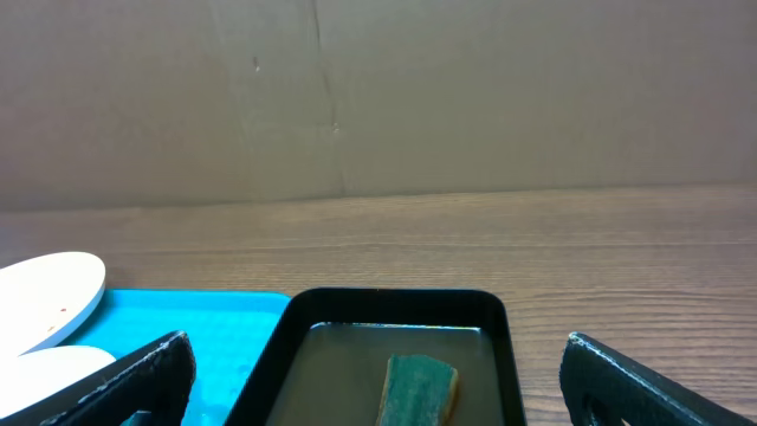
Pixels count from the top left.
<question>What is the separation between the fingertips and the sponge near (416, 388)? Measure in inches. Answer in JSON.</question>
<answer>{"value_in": 7.5}</answer>
